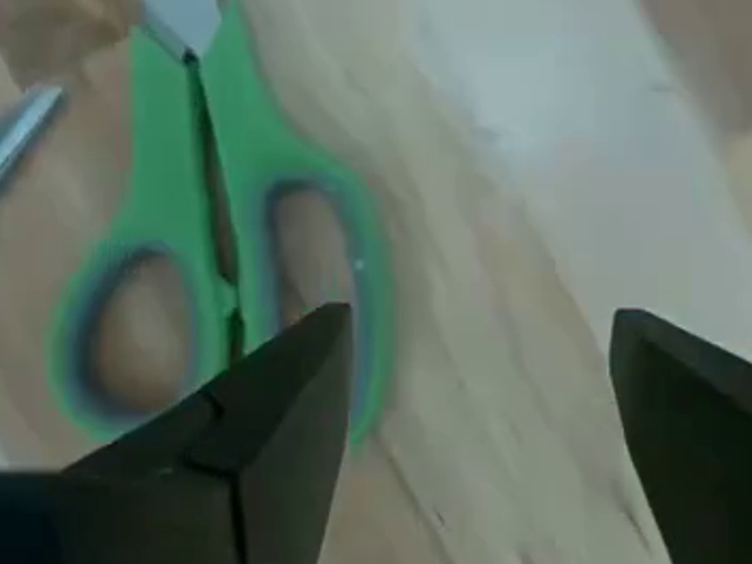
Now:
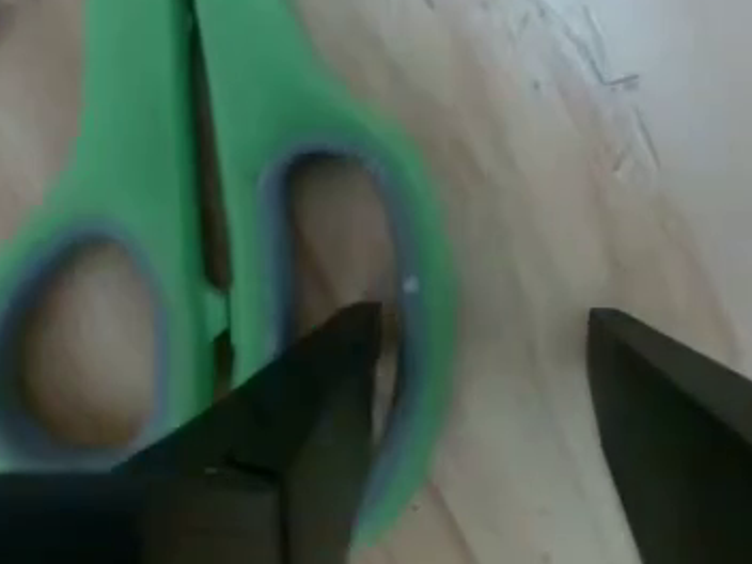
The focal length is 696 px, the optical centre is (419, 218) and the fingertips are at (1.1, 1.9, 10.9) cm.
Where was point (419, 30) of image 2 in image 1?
[353, 107]
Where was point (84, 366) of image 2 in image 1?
[142, 344]
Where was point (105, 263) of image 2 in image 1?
[152, 268]
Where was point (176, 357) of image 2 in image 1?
[205, 332]
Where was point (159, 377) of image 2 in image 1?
[194, 344]
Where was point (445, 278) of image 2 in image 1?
[381, 266]
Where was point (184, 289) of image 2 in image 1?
[207, 280]
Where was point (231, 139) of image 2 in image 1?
[232, 179]
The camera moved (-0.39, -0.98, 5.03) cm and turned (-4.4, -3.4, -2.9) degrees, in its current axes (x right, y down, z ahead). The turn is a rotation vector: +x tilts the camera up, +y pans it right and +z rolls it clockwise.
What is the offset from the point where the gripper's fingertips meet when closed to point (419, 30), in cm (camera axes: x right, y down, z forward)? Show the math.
In image 1: (353, 107)
Lens distortion: small, but the shift is too small to rely on once the turn is undone
Estimated depth ≈ 10.1 cm
Right of the camera = (x - centre x) · depth / focal length = (419 - 419) · 10.1 / 696 = 0.0 cm
Down from the camera = (y - centre y) · depth / focal length = (30 - 218) · 10.1 / 696 = -2.7 cm
From the fingertips = (right, down, depth) - fingertips = (0.0, -2.7, 10.1) - (1.1, 1.9, 10.9) = (-1.1, -4.6, -0.8) cm
Between the fingers? no
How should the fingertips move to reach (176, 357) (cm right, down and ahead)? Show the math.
In image 1: (205, 332)
Lens distortion: small
With the camera's turn undone = (205, 332) rotated by (4.4, 3.4, 2.9) degrees = (247, 267)
Disparity in y = 267 - 357 = -90 px
Pixels from centre = 267 - 218 = 49 px
Depth = (focal length · move down - pixels from centre · move ahead) / disparity = (696 · (-0.98) - 49 · 5.03) / (-90) = (-682.08 - 246.47) / (-90) = -928.55 / (-90) = 10.3 cm
Right of the camera = (x - centre x) · depth / focal length = (176 - 419) · 10.3 / 696 = -3.6 cm
Down from the camera = (y - centre y) · depth / focal length = (357 - 218) · 10.3 / 696 = 2.1 cm
From the fingertips = (right, down, depth) - fingertips = (-3.6, 2.1, 10.3) - (1.1, 1.9, 10.9) = (-4.7, 0.2, -0.6) cm
Between the fingers? maybe
